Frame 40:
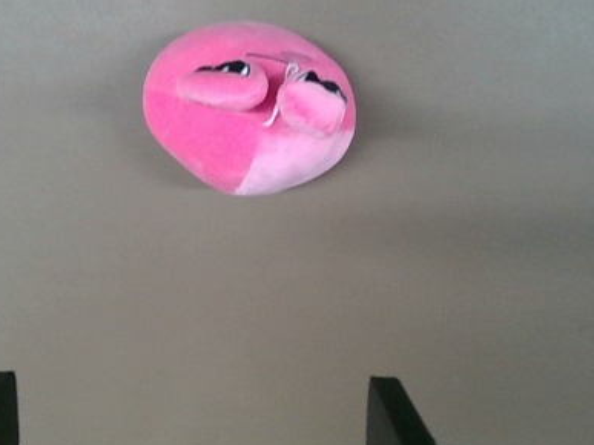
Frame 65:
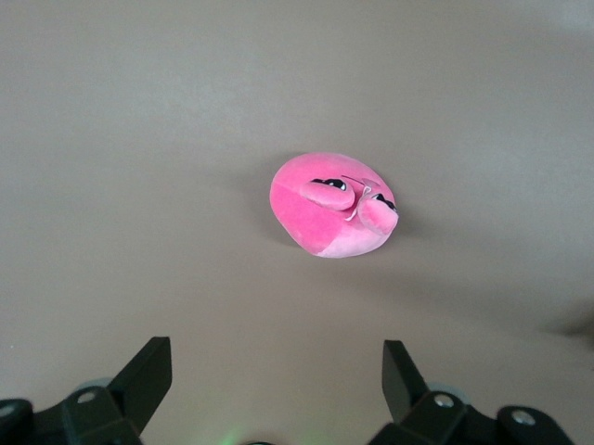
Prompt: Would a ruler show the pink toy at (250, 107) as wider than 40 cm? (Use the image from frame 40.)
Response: no

